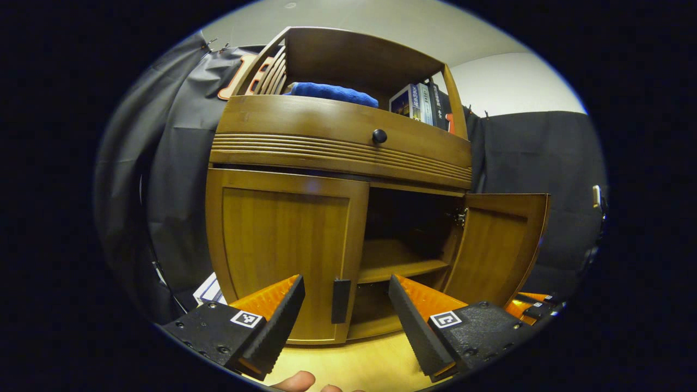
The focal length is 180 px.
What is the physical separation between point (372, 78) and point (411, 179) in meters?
0.563

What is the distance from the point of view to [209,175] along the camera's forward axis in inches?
8.24

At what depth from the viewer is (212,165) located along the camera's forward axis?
0.213 m

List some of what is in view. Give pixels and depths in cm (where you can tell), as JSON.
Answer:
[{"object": "wooden shoe cabinet", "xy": [338, 147], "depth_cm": 26.1}, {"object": "table", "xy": [354, 365]}]

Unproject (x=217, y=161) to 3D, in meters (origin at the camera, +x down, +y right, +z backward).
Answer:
(-0.064, -0.206, -0.213)

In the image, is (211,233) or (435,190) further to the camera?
(435,190)

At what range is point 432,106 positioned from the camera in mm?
395

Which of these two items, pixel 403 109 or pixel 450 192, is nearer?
pixel 450 192

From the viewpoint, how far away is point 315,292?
0.951 ft

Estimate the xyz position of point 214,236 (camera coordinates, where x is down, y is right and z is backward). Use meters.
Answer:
(0.073, -0.225, -0.225)

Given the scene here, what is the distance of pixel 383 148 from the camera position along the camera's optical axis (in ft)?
0.925

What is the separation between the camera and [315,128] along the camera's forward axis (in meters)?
0.249

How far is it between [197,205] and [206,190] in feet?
1.221

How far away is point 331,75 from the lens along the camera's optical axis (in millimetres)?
542

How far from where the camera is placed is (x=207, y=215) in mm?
217

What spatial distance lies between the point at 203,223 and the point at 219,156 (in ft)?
1.432

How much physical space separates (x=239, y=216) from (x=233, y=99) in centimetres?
23.1
